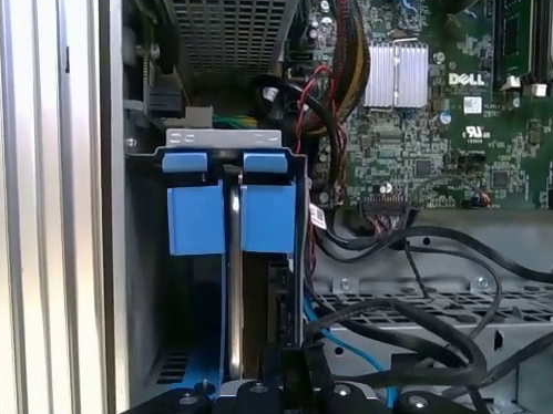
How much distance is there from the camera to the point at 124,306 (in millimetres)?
158

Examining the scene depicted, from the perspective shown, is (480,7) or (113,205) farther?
(480,7)

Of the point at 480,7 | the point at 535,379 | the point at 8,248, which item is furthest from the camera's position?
the point at 480,7

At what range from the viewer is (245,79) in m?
0.283

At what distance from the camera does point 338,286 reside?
0.328 m

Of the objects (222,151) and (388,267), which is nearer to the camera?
(222,151)

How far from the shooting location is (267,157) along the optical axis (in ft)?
0.554

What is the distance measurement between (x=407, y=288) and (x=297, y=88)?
0.181 metres

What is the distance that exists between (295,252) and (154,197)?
0.072m

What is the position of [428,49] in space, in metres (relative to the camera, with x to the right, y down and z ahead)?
(0.107, -0.112, 0.321)

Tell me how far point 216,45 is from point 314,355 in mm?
160

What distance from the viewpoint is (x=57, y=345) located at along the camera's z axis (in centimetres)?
30.6

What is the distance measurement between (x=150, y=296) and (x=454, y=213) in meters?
0.240

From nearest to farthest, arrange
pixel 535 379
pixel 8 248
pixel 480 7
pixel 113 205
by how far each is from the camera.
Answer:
1. pixel 113 205
2. pixel 535 379
3. pixel 8 248
4. pixel 480 7

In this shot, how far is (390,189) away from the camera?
321 millimetres

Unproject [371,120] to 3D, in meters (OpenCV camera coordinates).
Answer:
(0.067, -0.061, 0.318)

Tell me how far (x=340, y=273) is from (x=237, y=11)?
20.6cm

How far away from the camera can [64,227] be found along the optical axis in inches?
12.14

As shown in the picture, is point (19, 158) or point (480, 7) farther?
point (480, 7)

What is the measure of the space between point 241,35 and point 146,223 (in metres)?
0.099

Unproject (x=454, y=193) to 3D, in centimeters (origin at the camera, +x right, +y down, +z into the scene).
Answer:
(13.0, -1.0, 32.8)

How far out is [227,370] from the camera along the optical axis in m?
0.187

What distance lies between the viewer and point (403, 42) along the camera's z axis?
31.7 cm
